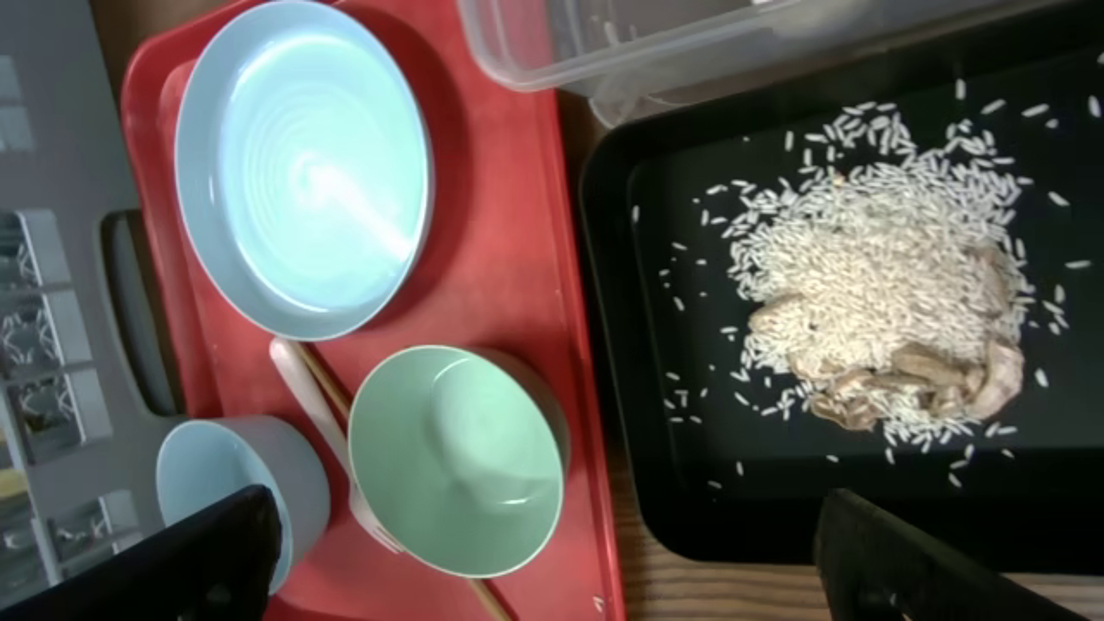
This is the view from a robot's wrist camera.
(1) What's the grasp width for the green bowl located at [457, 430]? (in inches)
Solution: 4.5 in
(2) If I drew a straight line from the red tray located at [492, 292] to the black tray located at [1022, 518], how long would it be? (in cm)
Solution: 24.9 cm
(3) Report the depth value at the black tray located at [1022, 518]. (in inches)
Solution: 8.6 in
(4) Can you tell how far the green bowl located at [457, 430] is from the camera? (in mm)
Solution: 319 mm
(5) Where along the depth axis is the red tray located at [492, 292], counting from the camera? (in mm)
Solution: 299 mm
